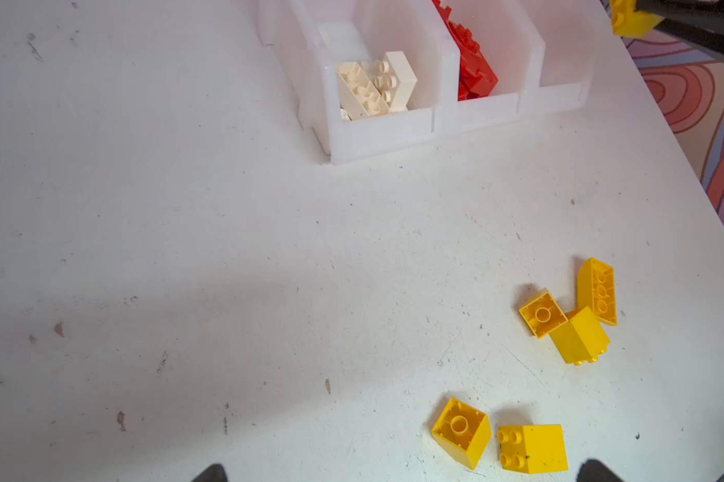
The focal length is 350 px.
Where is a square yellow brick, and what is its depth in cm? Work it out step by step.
Location: (462, 431)
Opposite edges: (437, 420), (486, 446)
Apparent span = √((486 − 437)² + (446 − 420)²) = 55 px
Real span ≈ 4.0 cm
Distance from the camera = focal length × real span / apparent span = 350 × 4.0 / 55 = 25.5 cm
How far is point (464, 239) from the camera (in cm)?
34.6
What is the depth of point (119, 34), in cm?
28.0
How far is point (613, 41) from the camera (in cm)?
60.9
